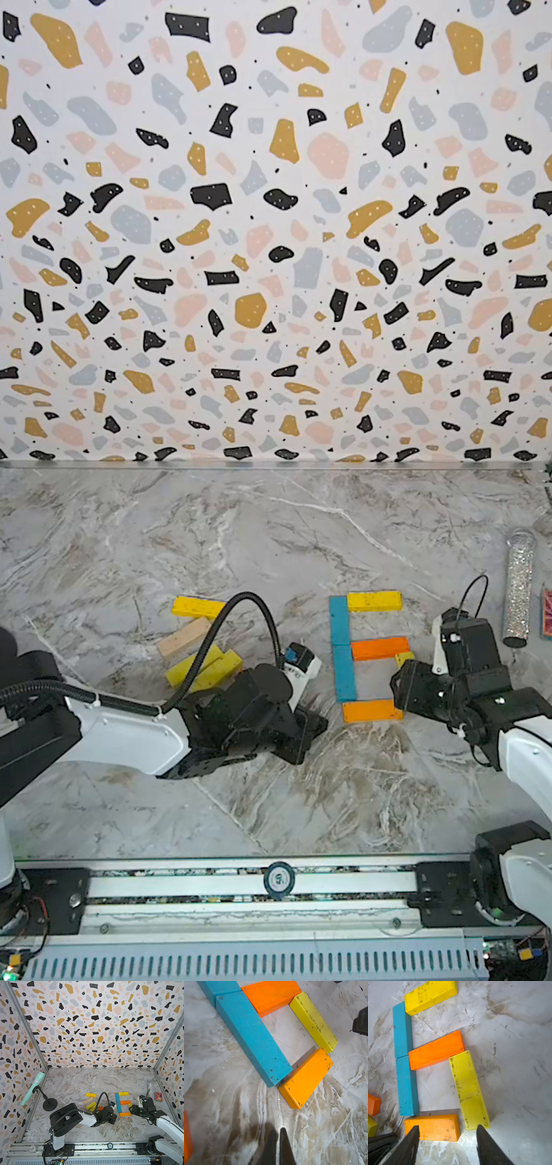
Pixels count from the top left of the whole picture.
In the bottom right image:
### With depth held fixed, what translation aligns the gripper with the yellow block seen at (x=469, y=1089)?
Right: 0.025 m, up: 0.014 m.

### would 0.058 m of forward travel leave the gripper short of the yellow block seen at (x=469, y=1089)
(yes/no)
No.

